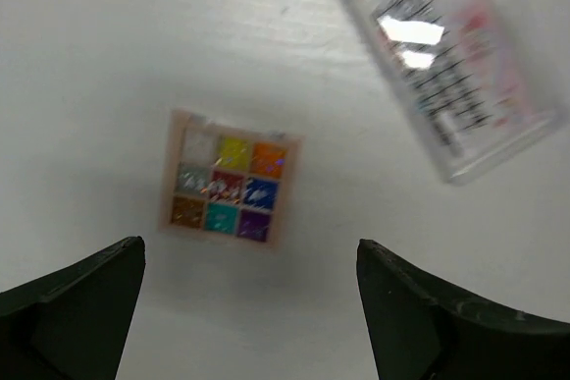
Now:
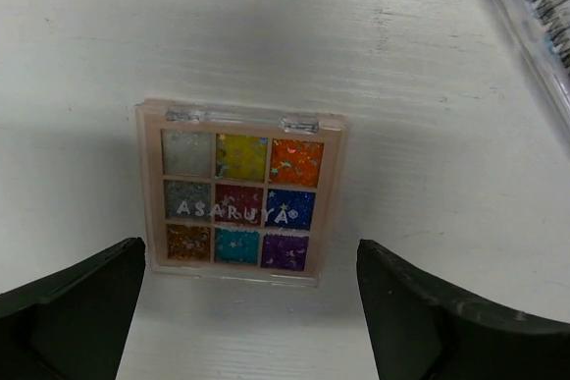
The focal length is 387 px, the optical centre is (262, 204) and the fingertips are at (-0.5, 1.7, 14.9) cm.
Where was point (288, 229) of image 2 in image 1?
[258, 208]
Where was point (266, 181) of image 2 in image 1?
[247, 170]
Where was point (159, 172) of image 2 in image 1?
[176, 157]
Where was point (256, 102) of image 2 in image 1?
[246, 118]
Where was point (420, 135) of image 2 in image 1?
[346, 151]
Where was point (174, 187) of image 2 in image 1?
[184, 169]
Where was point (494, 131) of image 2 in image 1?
[392, 154]
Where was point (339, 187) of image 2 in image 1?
[294, 180]
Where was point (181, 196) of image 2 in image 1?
[188, 176]
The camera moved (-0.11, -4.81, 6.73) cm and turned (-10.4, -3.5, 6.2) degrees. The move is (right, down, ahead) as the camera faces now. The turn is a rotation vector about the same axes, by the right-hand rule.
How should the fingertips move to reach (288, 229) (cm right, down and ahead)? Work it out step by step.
Same point in image 1: (258, 208)
Lens distortion: small
Without the rotation = (258, 208) rotated by (10.4, 3.5, -6.2) degrees = (278, 136)
Disparity in y = 136 - 229 = -93 px
Pixels from centre = 136 - 204 = -68 px
Depth = (focal length * move down - pixels from centre * move ahead) / disparity = (387 * (-4.81) - (-68) * 6.73) / (-93) = (-1861.47 - (-457.64)) / (-93) = -1403.83 / (-93) = 15.1 cm
Right of the camera = (x - centre x) * depth / focal length = (288 - 262) * 15.1 / 387 = 1.0 cm
Down from the camera = (y - centre y) * depth / focal length = (229 - 204) * 15.1 / 387 = 1.0 cm
Offset = (right, down, depth) - fingertips = (1.0, 1.0, 15.1) - (-0.5, 1.7, 14.9) = (1.5, -0.7, 0.2) cm
Between the fingers? maybe
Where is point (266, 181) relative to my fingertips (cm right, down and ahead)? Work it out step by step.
Same point in image 1: (247, 170)
Lens distortion: small
Without the rotation = (247, 170) rotated by (10.4, 3.5, -6.2) degrees = (263, 98)
Disparity in y = 98 - 181 = -83 px
Pixels from centre = 98 - 204 = -106 px
Depth = (focal length * move down - pixels from centre * move ahead) / disparity = (387 * (-4.81) - (-106) * 6.73) / (-83) = (-1861.47 - (-713.38)) / (-83) = -1148.09 / (-83) = 13.8 cm
Right of the camera = (x - centre x) * depth / focal length = (266 - 262) * 13.8 / 387 = 0.1 cm
Down from the camera = (y - centre y) * depth / focal length = (181 - 204) * 13.8 / 387 = -0.8 cm
Offset = (right, down, depth) - fingertips = (0.1, -0.8, 13.8) - (-0.5, 1.7, 14.9) = (0.6, -2.5, -1.1) cm
Between the fingers? no
